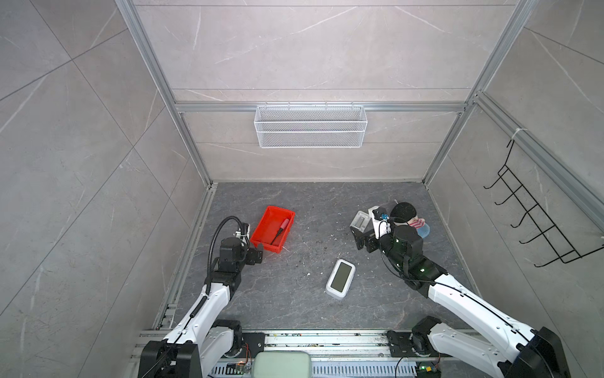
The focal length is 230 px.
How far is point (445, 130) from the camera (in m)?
1.046
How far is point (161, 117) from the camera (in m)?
0.885
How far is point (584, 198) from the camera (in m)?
0.544
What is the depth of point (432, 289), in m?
0.543
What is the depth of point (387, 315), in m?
0.812
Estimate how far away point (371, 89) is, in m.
0.898
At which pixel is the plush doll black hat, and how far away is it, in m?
(403, 211), 1.000 m
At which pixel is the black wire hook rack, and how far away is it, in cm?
(565, 252), 59.3 cm
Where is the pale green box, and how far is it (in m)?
(266, 363), 0.696 m
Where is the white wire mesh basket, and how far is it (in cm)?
(273, 130), 95.9 cm
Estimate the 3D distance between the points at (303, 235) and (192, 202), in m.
0.587
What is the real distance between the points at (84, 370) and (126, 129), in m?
0.663
